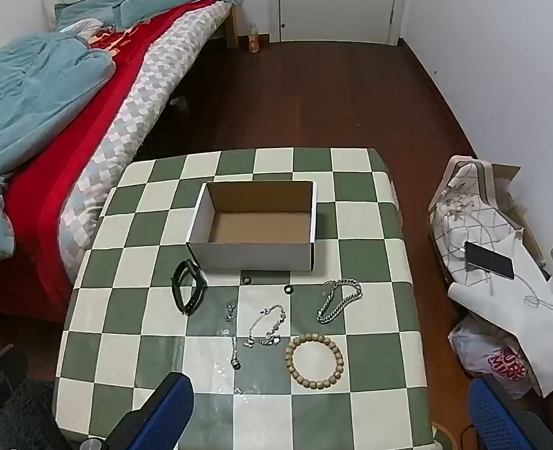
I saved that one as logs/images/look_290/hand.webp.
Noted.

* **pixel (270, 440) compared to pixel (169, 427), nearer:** pixel (169, 427)
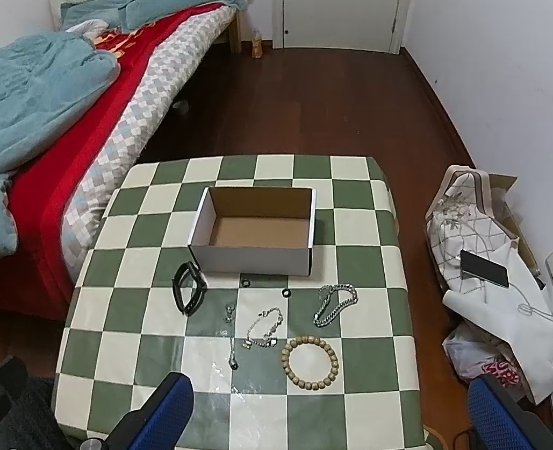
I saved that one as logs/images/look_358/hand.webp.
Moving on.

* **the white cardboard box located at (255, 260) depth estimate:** 49.3 cm
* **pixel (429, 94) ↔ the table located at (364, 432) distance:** 190.3 cm
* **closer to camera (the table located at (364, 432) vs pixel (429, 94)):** the table located at (364, 432)
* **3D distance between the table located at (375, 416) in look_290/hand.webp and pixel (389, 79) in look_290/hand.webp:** 193.6 cm
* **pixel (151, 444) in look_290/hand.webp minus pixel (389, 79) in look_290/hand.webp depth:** -174.4 cm
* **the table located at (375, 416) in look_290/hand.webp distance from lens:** 35.5 cm
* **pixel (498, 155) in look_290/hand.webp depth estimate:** 103.1 cm
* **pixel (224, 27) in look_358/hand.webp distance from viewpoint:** 162.3 cm
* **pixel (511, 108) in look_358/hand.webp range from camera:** 91.8 cm
